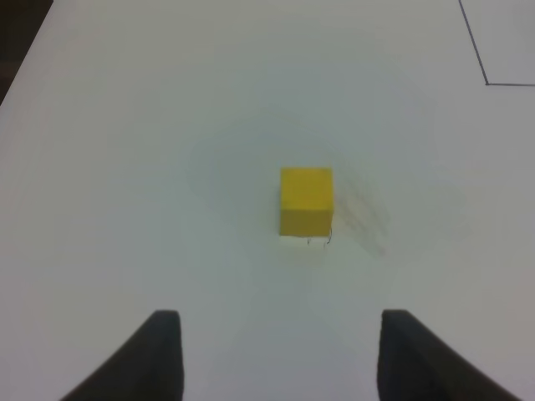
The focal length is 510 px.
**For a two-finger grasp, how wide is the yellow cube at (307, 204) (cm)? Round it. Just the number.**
4

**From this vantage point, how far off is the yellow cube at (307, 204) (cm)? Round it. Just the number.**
37

